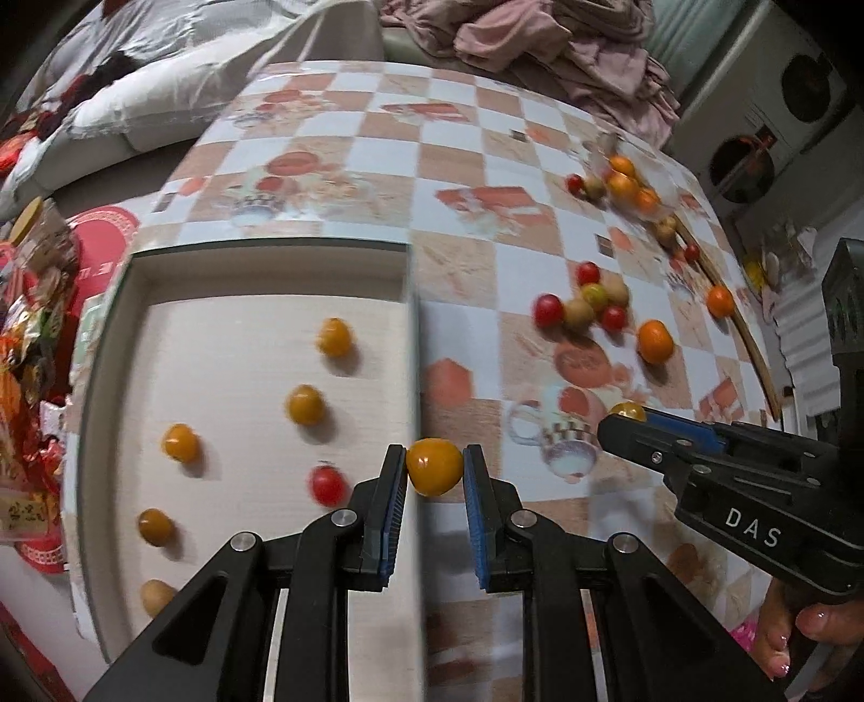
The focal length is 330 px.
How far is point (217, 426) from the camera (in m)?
0.164
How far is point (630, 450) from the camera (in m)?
0.131
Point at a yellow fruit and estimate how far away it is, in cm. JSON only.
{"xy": [433, 466], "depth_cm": 11.1}
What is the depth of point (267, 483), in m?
0.160
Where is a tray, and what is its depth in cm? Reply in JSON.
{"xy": [408, 346], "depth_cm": 17.2}
